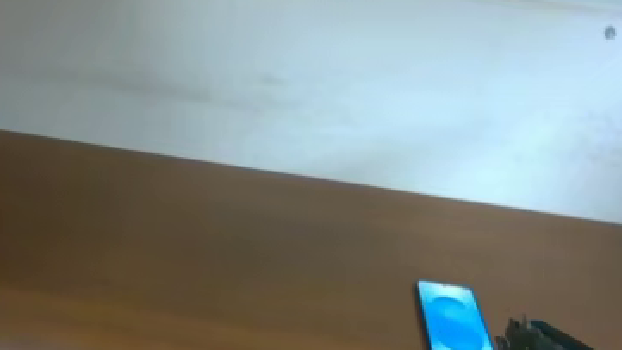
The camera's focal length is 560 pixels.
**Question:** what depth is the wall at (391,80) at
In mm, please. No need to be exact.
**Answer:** 962mm

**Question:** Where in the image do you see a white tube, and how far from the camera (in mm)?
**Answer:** white tube not visible

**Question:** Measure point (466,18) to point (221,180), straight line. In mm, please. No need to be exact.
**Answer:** 483mm

